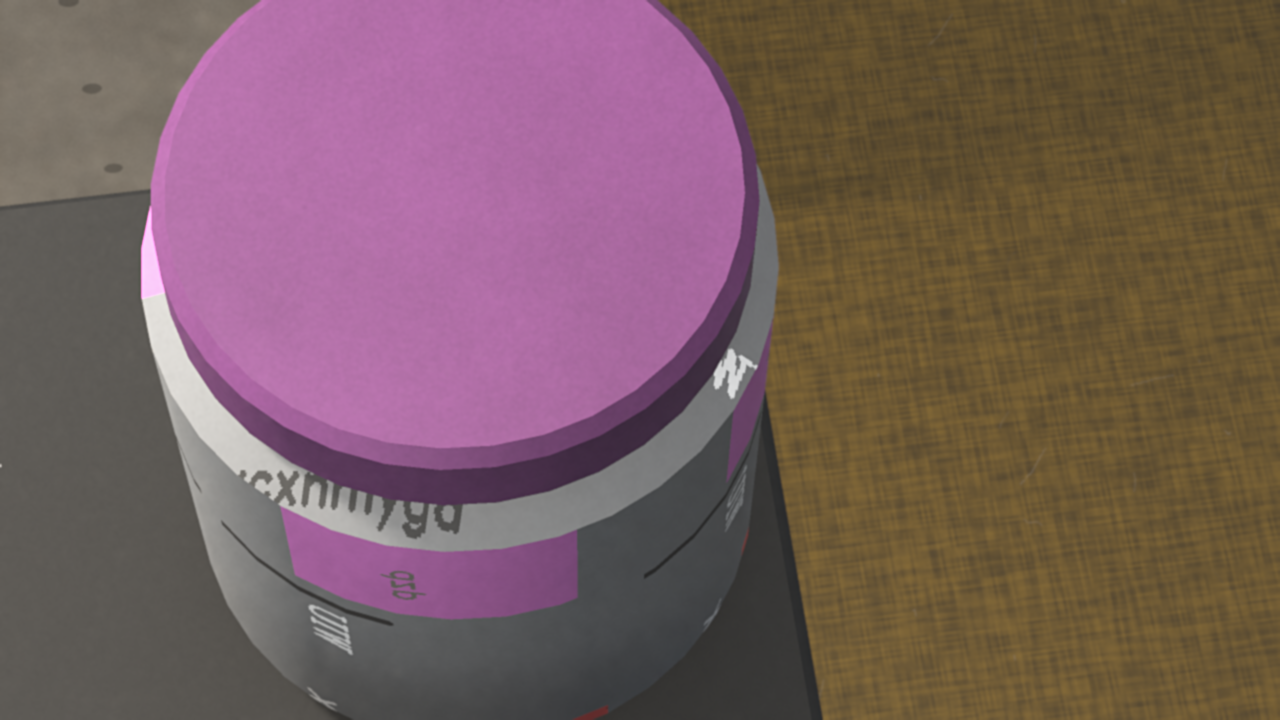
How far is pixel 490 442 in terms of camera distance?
1.298 ft

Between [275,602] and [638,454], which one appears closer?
[638,454]

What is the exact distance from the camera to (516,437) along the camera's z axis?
1.299 ft

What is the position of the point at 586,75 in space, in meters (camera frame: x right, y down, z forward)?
(-0.007, -0.037, 0.419)

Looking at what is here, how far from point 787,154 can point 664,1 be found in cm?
8.6

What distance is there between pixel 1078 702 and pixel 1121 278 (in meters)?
0.18

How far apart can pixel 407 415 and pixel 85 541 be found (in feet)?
0.39

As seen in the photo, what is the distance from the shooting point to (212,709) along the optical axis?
1.594 ft

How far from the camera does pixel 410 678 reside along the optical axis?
45.4 cm

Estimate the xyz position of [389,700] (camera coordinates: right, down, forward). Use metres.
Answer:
(-0.036, 0.049, 0.465)

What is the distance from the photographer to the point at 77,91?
3.656ft

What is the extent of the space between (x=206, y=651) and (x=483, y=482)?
0.10 metres

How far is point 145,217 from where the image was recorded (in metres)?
0.52

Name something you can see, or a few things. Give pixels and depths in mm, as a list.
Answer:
- jar (464, 345): 401 mm

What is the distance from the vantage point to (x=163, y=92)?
1.12 m

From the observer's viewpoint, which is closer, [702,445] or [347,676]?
[702,445]

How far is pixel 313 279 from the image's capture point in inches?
15.95
